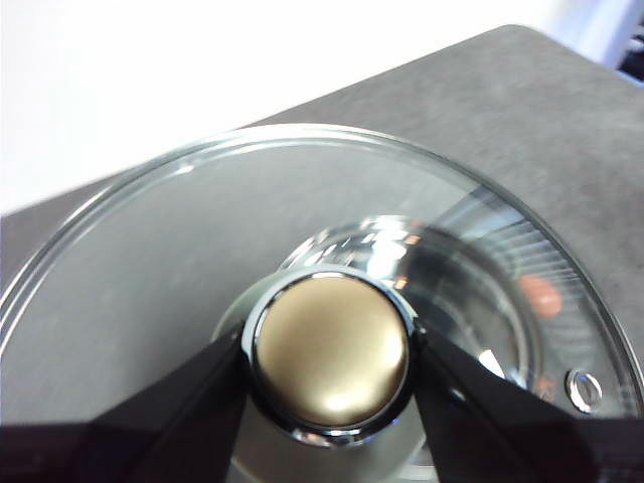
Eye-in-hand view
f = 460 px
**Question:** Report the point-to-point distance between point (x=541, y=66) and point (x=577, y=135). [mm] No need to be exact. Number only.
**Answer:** 205

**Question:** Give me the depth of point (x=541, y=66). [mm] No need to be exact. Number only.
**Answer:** 886

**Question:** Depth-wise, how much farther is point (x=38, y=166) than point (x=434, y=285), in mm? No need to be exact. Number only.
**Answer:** 414

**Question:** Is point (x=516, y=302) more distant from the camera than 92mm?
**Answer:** Yep.

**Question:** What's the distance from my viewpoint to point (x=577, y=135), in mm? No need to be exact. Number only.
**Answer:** 760

